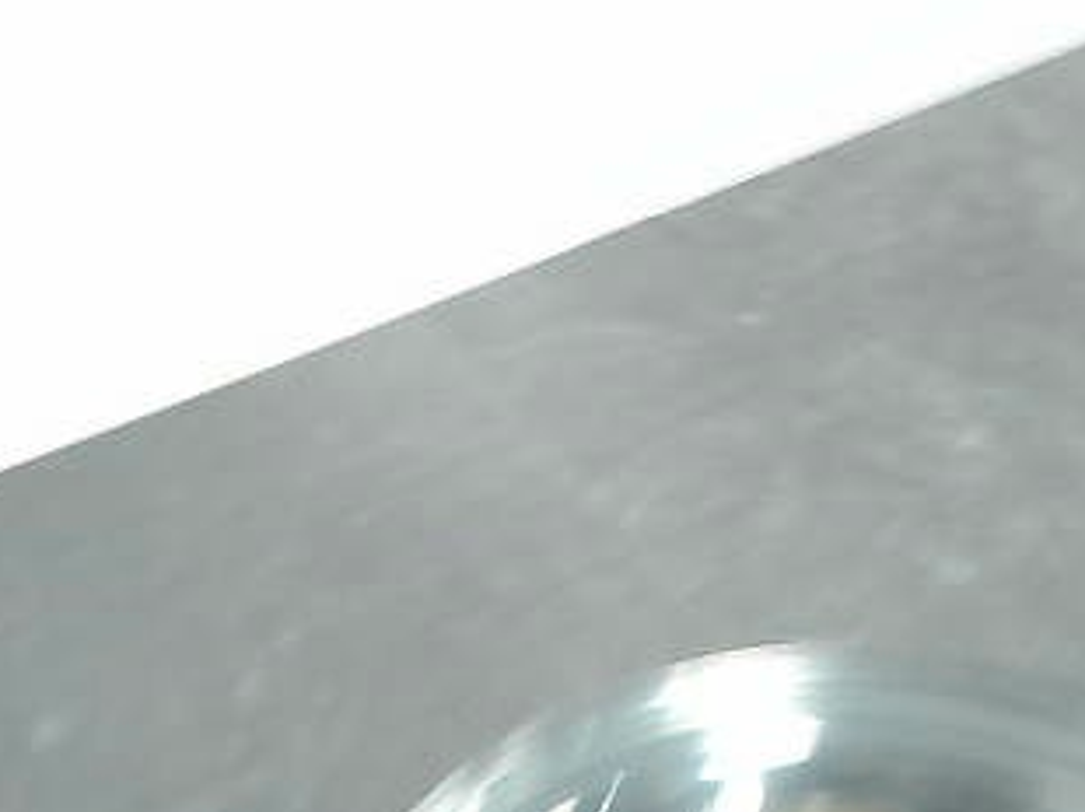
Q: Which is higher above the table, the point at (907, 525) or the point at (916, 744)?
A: point at (916, 744)
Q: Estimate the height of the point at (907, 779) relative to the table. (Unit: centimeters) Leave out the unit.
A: 11.9
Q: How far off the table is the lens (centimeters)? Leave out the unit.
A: 42.7
